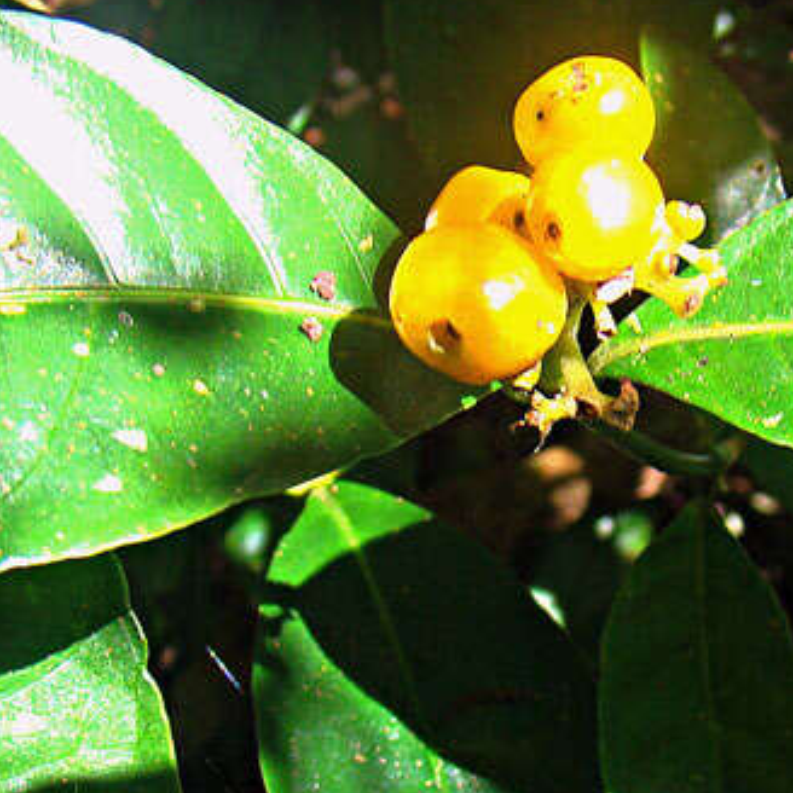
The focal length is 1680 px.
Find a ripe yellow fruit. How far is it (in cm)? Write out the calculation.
Pixel: (477, 303)
Edges: (395, 276), (559, 327)
Apparent span = √((559 − 395)² + (327 − 276)²) = 172 px
Actual span ≈ 1.2 cm
Distance = focal length × actual span ÷ apparent span = 1680 × 1.2 ÷ 172 = 11.7 cm
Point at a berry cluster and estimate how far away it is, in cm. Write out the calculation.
Pixel: (550, 240)
Edges: (458, 375), (646, 90)
Apparent span = √((646 − 458)² + (375 − 90)²) = 341 px
Actual span ≈ 2.4 cm
Distance = focal length × actual span ÷ apparent span = 1680 × 2.4 ÷ 341 = 11.8 cm
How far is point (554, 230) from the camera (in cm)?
11.8
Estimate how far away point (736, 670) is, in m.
0.152
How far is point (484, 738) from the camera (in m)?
0.146
